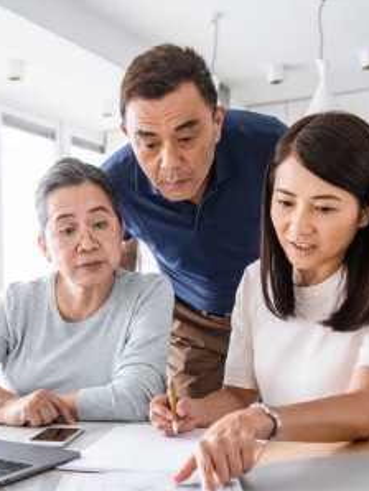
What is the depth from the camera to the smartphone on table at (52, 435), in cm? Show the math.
Edge pixels: (31, 436), (78, 436)
Actual span across the view ≈ 7.6 cm
Span in pixels = 78 - 31 = 47 px
Focal length ≈ 690 px
Depth = focal length · actual span / span in pixels = 690 · 7.6 / 47 = 111.6 cm
